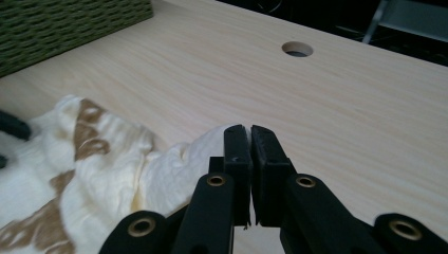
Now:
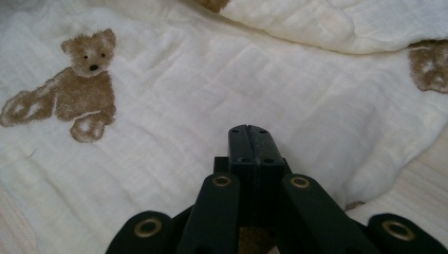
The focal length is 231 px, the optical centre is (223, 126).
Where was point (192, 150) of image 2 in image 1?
out of view
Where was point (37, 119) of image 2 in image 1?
[18, 242]
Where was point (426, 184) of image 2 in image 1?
out of view
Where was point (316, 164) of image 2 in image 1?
out of view
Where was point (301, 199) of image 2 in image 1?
on the gripper
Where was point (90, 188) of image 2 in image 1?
out of view
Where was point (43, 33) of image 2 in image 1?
[39, 166]
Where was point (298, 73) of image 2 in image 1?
hidden
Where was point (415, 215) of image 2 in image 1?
out of view
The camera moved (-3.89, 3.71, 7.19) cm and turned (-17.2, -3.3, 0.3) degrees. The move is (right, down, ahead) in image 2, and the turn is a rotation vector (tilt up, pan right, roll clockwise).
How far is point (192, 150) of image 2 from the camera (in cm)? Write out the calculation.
In image 1: out of view, so can't triangulate
Estimated depth ≈ 12.0 cm
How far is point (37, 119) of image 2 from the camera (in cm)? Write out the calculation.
In image 1: (18, 242)
Lens distortion: small
Without the rotation = (18, 242) rotated by (17.2, 3.3, -0.3) degrees = (58, 162)
Shift in y = 162 - 119 = 43 px
Pixels from centre = 162 - 126 = 36 px
Depth = (focal length * move down - pixels from centre * move ahead) / shift = (231 * 3.71 - 36 * 7.19) / 43 = (857.01 - 258.84) / 43 = 598.17 / 43 = 13.9 cm
